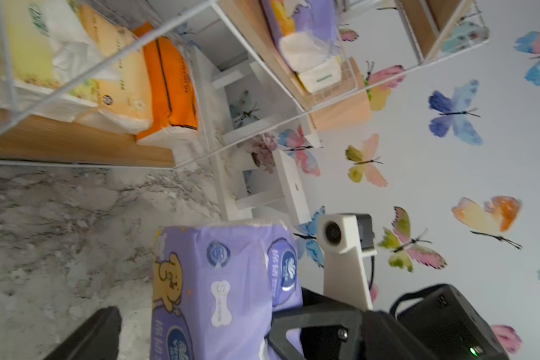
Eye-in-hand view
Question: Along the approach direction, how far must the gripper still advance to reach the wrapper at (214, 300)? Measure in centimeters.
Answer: 3.9 cm.

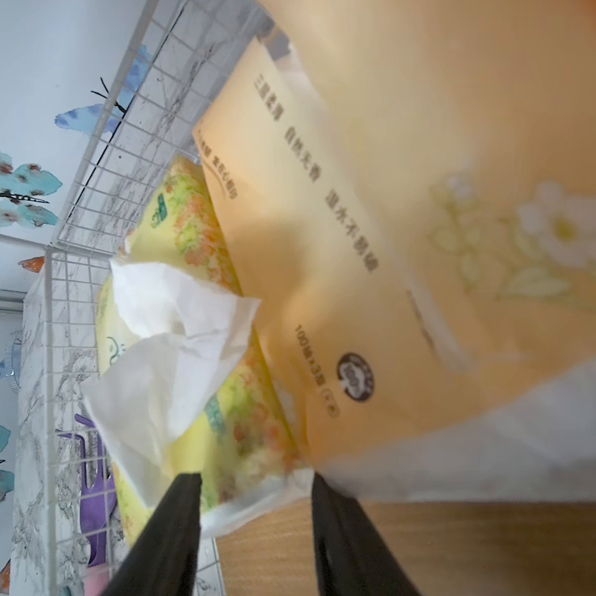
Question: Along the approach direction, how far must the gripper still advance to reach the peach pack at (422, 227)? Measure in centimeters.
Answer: 0.6 cm.

